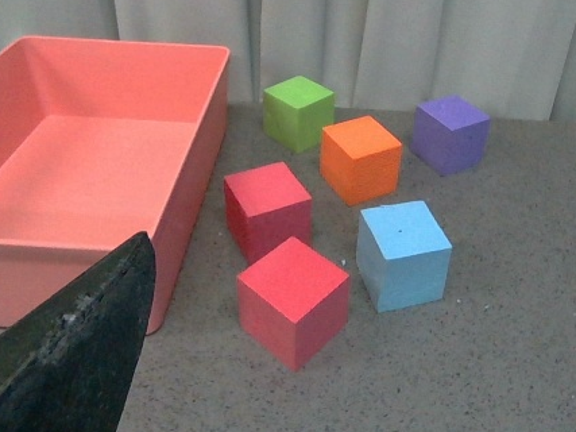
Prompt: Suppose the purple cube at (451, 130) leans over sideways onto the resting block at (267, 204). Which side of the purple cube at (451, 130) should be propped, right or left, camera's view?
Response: left

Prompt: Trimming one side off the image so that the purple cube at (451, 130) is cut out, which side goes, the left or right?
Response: right

